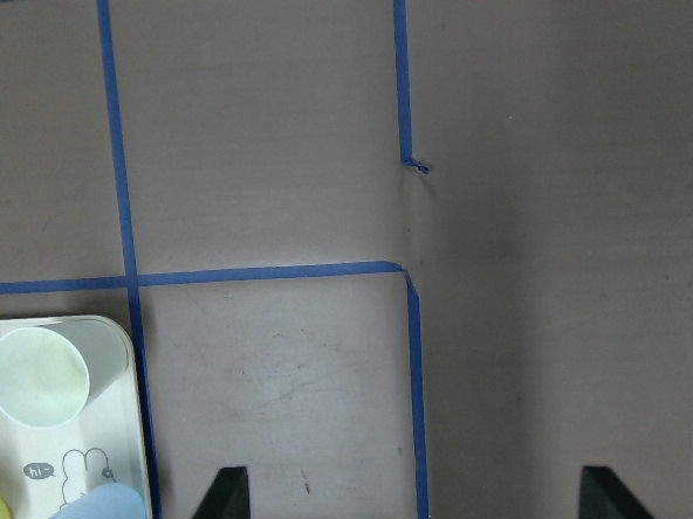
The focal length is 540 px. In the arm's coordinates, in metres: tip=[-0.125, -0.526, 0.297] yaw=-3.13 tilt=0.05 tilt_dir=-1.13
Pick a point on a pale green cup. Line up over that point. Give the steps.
Pale green cup: at (41, 375)
Where the gripper would land: (402, 324)
Offset right in the picture ≈ -0.293 m
Offset up in the picture ≈ -0.032 m
Picture right, in the arm's axes = (cos(yaw), sin(yaw)) = (cos(-3.13), sin(-3.13)) = (-1.000, -0.012)
Picture up, in the arm's axes = (-sin(yaw), cos(yaw)) = (0.012, -1.000)
Move = offset right × picture right + offset up × picture up = -0.293 × (-1.000, -0.012) + (-0.032) × (0.012, -1.000) = (0.293, 0.036) m
Goal = tip + move = (-0.125, -0.526) + (0.293, 0.036) = (0.168, -0.490) m
Length of the move = √(0.293² + 0.036²) = 0.295 m
Lined up already (within 0.02 m)? 0.295 ≥ 0.02, so no
